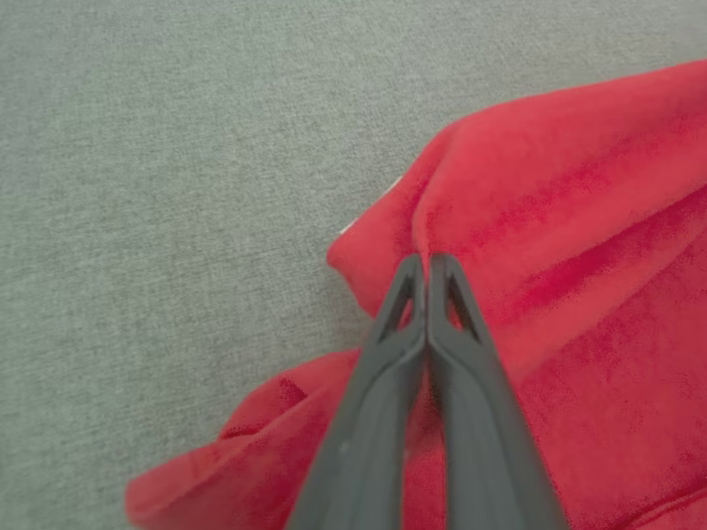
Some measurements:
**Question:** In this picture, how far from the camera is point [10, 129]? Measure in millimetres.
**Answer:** About 185mm.

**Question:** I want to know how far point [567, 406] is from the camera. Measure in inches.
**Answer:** About 5.4in.

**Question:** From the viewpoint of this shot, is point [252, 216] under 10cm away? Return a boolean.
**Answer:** False

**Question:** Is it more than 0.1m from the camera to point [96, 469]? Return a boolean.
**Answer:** True

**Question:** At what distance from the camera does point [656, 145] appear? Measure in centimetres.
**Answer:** About 13.4cm.

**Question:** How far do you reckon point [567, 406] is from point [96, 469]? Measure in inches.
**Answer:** About 5.0in.

